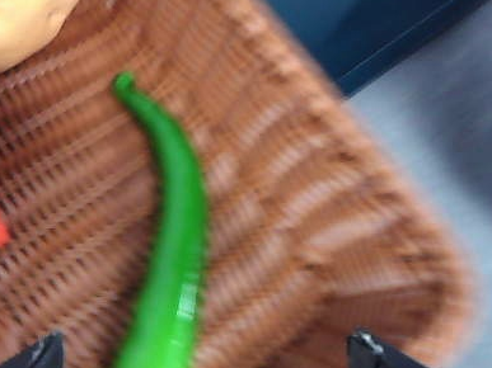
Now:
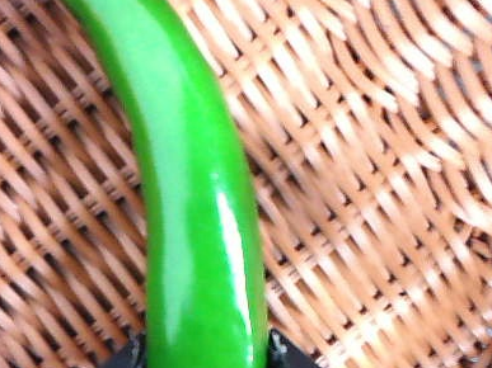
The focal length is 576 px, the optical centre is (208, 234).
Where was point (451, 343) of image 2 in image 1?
[302, 322]
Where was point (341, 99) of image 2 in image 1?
[246, 190]
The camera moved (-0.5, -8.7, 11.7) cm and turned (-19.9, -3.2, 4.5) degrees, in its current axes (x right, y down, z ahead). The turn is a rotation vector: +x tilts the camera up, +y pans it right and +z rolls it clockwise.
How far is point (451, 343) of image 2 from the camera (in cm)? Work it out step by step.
Match in image 1: (302, 322)
Lens distortion: small
Corrected for the turn = (302, 322) rotated by (19.9, 3.2, -4.5) degrees = (336, 111)
Shift in y = 111 − 343 = -232 px
Pixels from centre = 111 − 234 = -123 px
Depth = (focal length × move down − pixels from centre × move ahead) ÷ shift = (576 × (-8.7) − (-123) × 11.7) ÷ (-232) = (-5011.2 − (-1439.1)) ÷ (-232) = -3572.1 ÷ (-232) = 15.4 cm
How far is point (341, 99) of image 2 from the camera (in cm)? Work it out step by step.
Match in image 1: (246, 190)
Lens distortion: small
Corrected for the turn = (246, 190) rotated by (19.9, 3.2, -4.5) degrees = (272, -31)
Shift in y = -31 − 99 = -130 px
Pixels from centre = -31 − 234 = -265 px
Depth = (focal length × move down − pixels from centre × move ahead) ÷ shift = (576 × (-8.7) − (-265) × 11.7) ÷ (-130) = (-5011.2 − (-3100.5)) ÷ (-130) = -1910.7 ÷ (-130) = 14.7 cm
